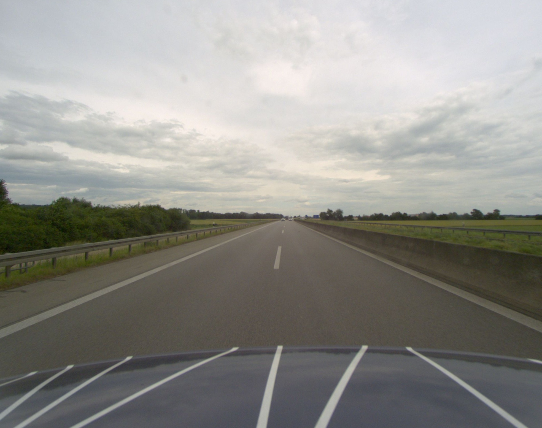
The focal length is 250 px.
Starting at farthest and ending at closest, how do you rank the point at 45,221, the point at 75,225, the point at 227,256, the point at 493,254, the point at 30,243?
1. the point at 75,225
2. the point at 45,221
3. the point at 30,243
4. the point at 227,256
5. the point at 493,254

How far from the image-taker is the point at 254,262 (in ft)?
31.3

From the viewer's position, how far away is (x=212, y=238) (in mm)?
21480

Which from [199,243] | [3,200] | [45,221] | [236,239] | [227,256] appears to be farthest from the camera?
[3,200]

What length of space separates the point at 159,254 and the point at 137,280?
18.5 feet

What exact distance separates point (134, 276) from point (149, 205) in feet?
200

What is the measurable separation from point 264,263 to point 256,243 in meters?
7.14

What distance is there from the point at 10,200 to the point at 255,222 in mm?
40181

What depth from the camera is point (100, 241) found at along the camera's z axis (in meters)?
37.5

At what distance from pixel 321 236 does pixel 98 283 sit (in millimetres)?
15981

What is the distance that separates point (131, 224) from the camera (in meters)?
44.3

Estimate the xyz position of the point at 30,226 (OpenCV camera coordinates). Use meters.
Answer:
(-27.11, 1.43, 29.52)

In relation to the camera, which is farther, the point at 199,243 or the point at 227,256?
the point at 199,243

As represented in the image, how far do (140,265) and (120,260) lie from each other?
1.55m

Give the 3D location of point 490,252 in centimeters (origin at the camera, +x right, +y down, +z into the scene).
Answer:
(496, 87, 542)

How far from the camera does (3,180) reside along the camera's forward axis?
1579 inches

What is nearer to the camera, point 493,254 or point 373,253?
point 493,254

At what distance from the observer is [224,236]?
23.6m

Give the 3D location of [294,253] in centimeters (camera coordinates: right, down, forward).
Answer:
(112, 180, 1133)

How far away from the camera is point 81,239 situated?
35.1 meters

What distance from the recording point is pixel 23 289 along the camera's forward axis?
653cm

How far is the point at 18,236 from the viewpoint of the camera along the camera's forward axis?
86.3ft

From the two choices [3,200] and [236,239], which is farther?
[3,200]
